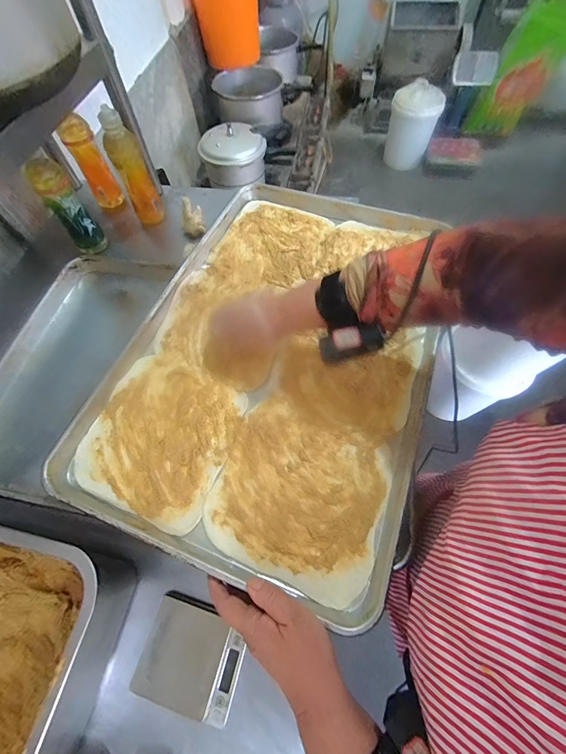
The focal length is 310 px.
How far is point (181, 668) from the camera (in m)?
0.385
